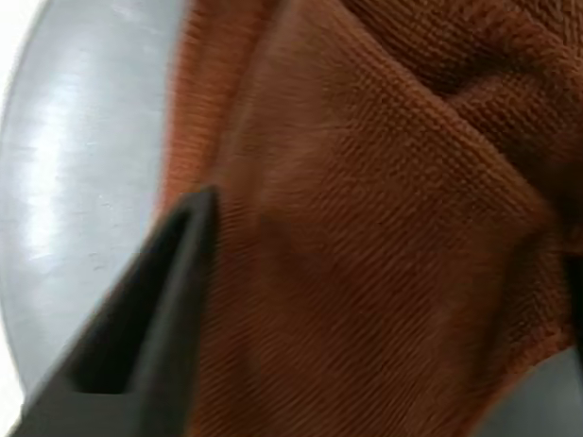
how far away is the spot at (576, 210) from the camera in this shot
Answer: 108 millimeters
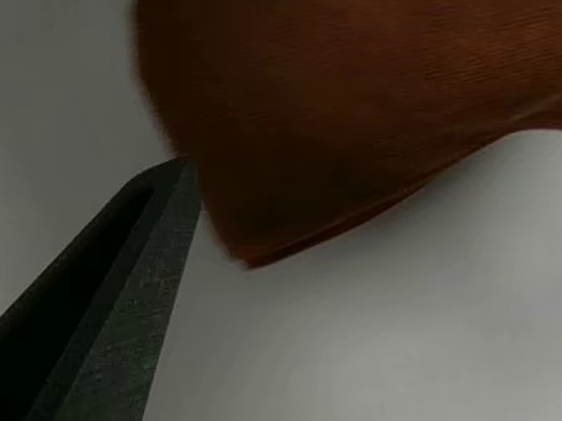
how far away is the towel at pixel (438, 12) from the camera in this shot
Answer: 173 millimeters
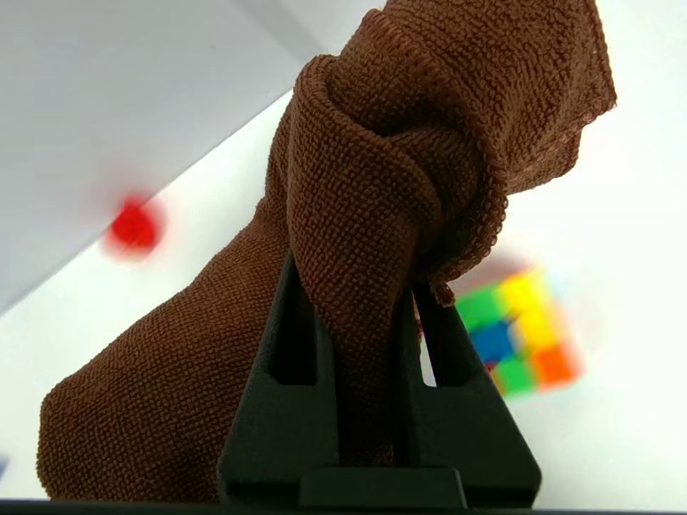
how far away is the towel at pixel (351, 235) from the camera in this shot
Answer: 98 millimeters
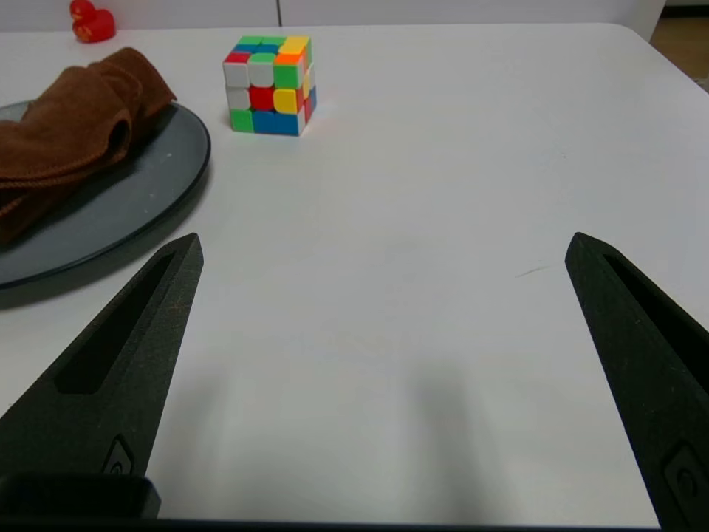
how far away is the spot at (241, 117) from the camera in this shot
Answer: 379 millimeters
